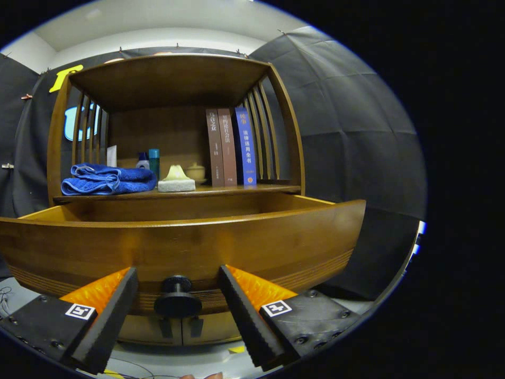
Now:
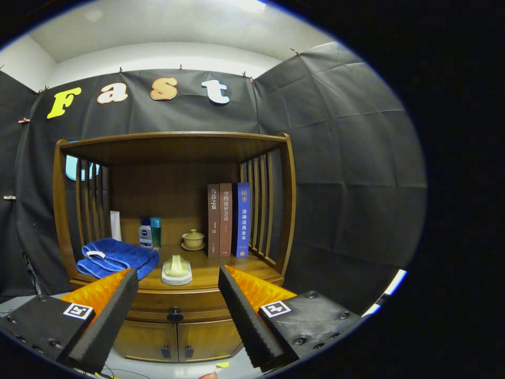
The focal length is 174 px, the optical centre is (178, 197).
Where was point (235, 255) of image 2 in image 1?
[243, 182]
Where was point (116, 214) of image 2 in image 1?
[113, 149]
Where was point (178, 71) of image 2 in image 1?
[175, 48]
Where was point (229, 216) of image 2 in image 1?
[230, 138]
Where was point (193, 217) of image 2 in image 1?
[194, 154]
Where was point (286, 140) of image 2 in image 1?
[271, 65]
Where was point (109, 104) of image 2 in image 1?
hidden
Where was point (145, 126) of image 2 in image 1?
hidden
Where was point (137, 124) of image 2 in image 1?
hidden
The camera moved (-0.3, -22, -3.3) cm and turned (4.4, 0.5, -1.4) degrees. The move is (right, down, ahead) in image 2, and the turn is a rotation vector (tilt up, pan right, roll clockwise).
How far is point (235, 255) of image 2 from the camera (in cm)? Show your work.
Same point in image 1: (243, 182)
Lens distortion: too large to triangulate
Estimated depth ≈ 50.5 cm
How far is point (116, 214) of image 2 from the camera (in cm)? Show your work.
Same point in image 1: (113, 149)
Lens distortion: too large to triangulate
Estimated depth ≈ 58.6 cm
